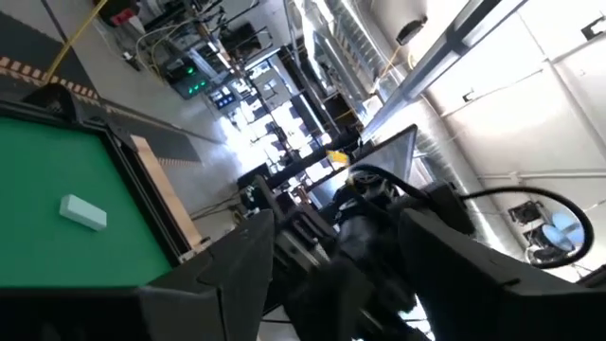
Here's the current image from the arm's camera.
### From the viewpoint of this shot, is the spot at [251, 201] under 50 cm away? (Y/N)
N.

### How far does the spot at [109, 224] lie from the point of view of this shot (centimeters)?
48.9 cm.

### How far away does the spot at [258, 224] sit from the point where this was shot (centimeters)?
9.2 cm.

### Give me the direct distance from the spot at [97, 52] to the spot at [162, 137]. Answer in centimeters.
95.6 cm.

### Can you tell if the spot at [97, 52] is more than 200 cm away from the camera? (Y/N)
Y.

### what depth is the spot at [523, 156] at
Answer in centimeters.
319.6 cm.

